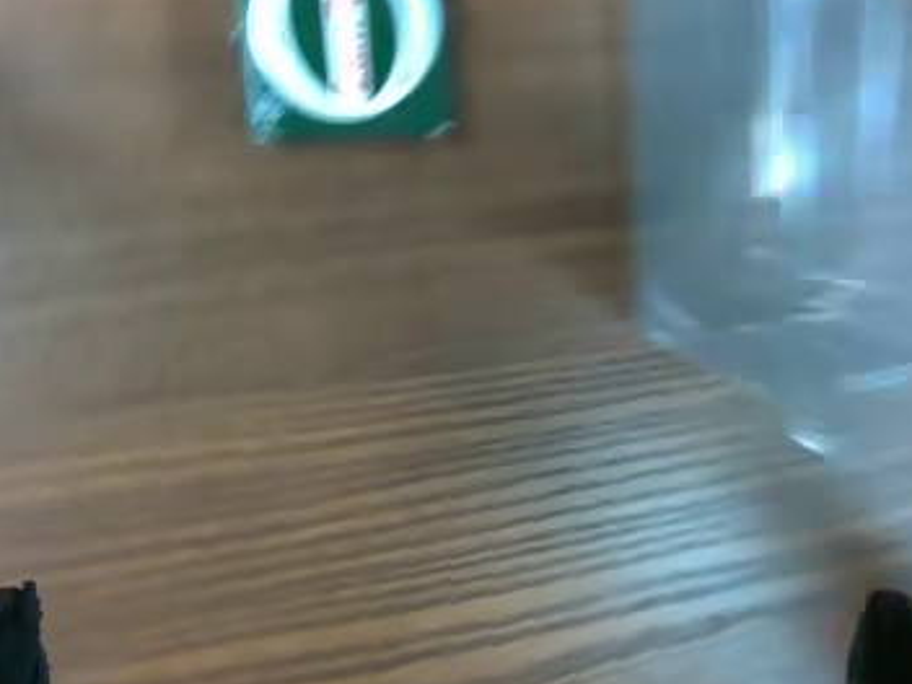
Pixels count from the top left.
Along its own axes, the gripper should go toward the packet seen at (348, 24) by 3.2 centimeters left and 4.4 centimeters up.
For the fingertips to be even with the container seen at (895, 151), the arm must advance 28.3 centimeters.
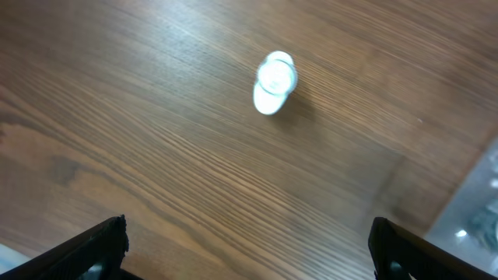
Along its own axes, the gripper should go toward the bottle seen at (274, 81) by 2.2 centimeters right and 2.0 centimeters up.
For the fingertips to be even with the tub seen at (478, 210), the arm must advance 19.6 centimeters.
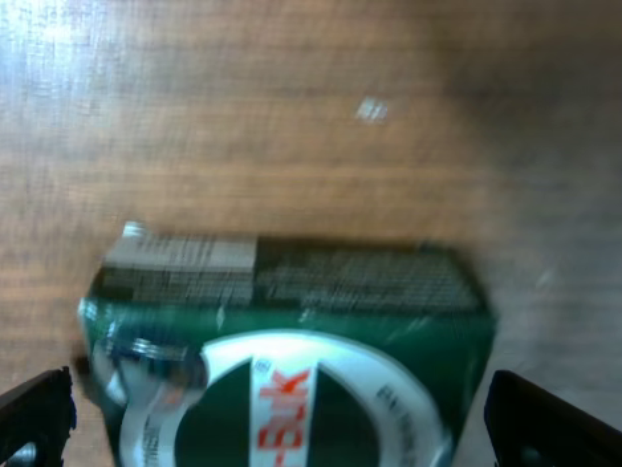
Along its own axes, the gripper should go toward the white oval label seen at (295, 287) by 0.3 centimeters right and 3.6 centimeters up.
